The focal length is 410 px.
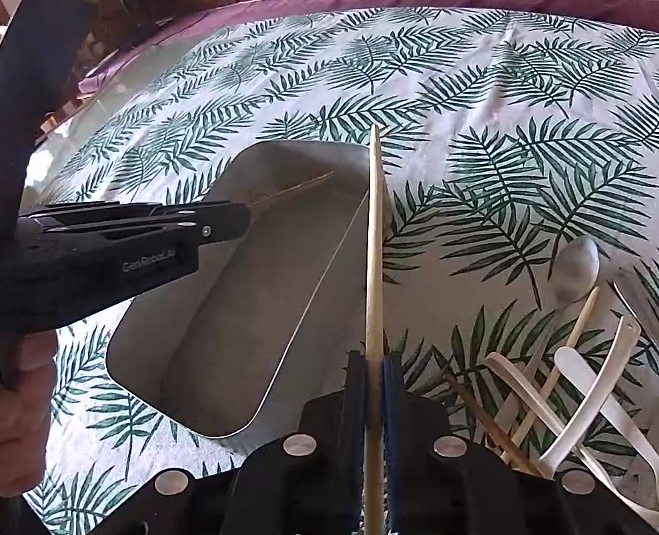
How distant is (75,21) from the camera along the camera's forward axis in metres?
0.09

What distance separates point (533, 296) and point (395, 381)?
6.50 inches

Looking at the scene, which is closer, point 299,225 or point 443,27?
point 299,225

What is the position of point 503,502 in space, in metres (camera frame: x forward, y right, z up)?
(0.060, 0.030, -0.042)

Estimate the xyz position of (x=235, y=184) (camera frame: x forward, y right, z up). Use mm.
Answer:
(310, -74, 64)

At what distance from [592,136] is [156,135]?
1.695ft

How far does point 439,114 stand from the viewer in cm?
36.3

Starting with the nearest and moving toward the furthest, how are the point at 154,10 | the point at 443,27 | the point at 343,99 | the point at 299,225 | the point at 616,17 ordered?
the point at 299,225, the point at 343,99, the point at 443,27, the point at 616,17, the point at 154,10

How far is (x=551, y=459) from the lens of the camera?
0.532ft

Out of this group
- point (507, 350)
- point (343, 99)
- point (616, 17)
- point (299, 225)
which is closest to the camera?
point (507, 350)

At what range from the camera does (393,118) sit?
377mm

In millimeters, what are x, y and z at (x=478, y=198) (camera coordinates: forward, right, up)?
(288, 110, 51)

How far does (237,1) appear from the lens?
4.540ft

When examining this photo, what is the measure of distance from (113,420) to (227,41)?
2.272 feet

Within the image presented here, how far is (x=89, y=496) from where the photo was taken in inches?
8.83

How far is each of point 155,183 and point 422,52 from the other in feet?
1.17

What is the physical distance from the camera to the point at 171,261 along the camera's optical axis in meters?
0.13

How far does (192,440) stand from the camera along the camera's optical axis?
0.23 m

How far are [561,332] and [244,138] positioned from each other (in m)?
0.36

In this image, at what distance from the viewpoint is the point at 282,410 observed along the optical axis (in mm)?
195

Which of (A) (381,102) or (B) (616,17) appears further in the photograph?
(B) (616,17)

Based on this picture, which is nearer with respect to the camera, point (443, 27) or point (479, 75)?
point (479, 75)

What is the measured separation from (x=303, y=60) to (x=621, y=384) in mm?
532
